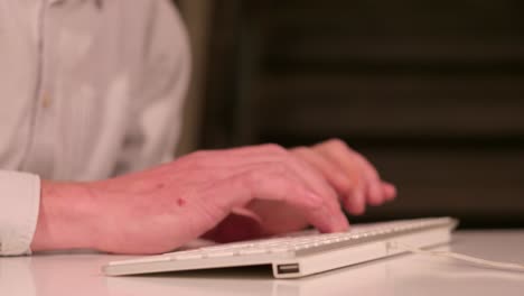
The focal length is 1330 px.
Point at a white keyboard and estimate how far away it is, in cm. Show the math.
Position in the image: (298, 248)
Edges: (106, 271), (456, 224)
Size in pixels = sqrt((456 - 106)^2 + (271 - 224)^2) = 353 px
Physical size ≈ 26.0 cm
Distance = focal length * physical size / size in pixels = 1330 * 26.0 / 353 = 98.0 cm
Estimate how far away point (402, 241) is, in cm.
111.1
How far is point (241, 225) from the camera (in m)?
1.25
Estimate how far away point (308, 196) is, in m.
1.11
